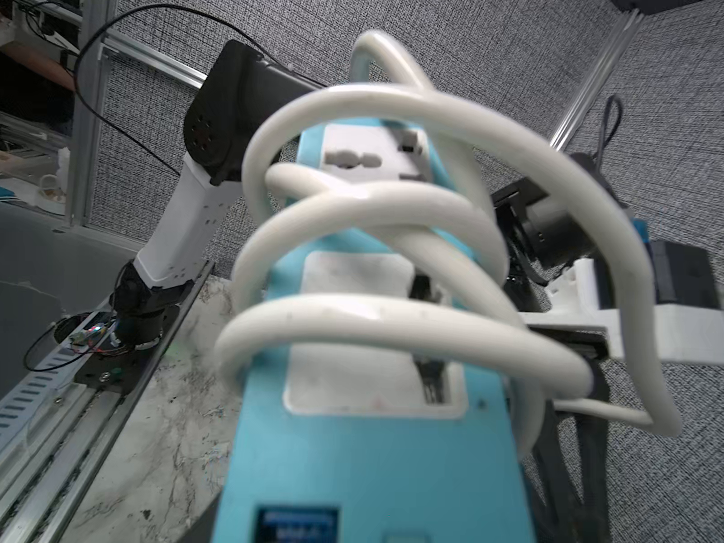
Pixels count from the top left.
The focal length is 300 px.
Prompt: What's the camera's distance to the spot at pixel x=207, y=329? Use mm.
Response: 638

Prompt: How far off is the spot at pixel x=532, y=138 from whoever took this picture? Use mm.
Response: 60

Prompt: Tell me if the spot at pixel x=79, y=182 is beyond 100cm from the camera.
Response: nope

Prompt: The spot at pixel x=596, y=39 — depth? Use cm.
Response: 74.7

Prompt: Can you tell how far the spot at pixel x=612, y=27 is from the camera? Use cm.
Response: 74.0

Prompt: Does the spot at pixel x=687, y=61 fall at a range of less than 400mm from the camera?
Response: nope

